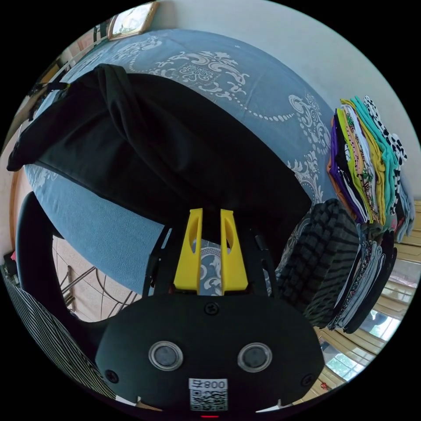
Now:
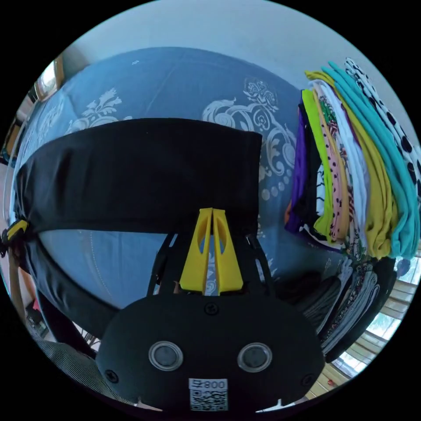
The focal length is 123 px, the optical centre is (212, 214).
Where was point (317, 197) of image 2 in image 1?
[346, 154]
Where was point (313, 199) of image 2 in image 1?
[344, 155]
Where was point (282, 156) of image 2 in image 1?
[323, 138]
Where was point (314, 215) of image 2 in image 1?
[346, 161]
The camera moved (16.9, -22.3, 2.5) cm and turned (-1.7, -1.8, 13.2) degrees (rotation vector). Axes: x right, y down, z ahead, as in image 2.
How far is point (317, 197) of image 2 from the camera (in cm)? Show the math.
In image 1: (346, 154)
Lens distortion: too large to triangulate
Depth by eye ≈ 14.2 cm
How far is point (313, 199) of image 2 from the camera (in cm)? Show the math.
In image 1: (344, 155)
Lens distortion: too large to triangulate
Depth by eye ≈ 14.9 cm
